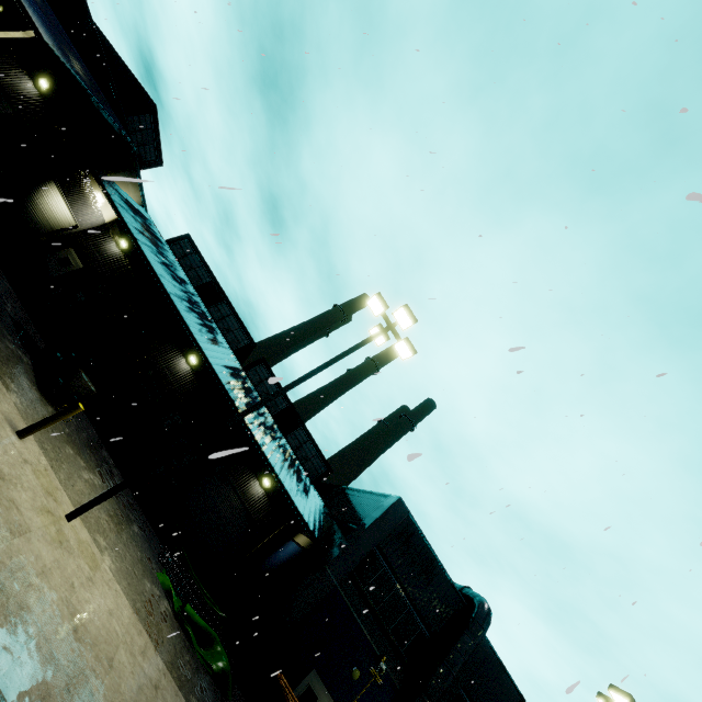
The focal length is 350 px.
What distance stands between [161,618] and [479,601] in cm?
1587

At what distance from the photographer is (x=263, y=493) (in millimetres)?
23094

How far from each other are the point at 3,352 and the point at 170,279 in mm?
11271

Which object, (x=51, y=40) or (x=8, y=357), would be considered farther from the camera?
(x=51, y=40)

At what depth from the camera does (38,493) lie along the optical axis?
6887 millimetres

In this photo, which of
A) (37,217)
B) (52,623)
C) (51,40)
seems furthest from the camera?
(37,217)

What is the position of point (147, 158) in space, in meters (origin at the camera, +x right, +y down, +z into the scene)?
(-14.46, -13.68, 24.94)

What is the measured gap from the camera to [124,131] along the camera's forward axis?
64.3 feet

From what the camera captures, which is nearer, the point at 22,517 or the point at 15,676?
the point at 15,676

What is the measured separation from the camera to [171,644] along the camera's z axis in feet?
31.5

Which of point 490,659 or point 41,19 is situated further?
point 490,659

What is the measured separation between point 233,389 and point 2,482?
13.5 m

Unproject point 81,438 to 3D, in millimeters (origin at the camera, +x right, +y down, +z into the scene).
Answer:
(-9746, 3156, 12703)

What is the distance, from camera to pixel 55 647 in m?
4.82

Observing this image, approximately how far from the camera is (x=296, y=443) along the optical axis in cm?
2792

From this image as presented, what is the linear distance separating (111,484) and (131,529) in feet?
6.45

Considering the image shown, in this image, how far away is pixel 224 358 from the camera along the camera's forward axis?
2166cm

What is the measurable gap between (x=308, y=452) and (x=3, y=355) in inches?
823

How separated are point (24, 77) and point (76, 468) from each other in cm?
2186

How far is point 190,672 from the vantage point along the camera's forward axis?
32.0ft

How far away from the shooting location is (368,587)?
17.1 metres

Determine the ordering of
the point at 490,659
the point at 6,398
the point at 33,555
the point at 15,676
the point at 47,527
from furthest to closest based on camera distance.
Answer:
the point at 490,659 > the point at 6,398 > the point at 47,527 > the point at 33,555 > the point at 15,676

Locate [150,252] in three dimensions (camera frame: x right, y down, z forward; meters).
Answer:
(-11.24, -5.51, 19.70)
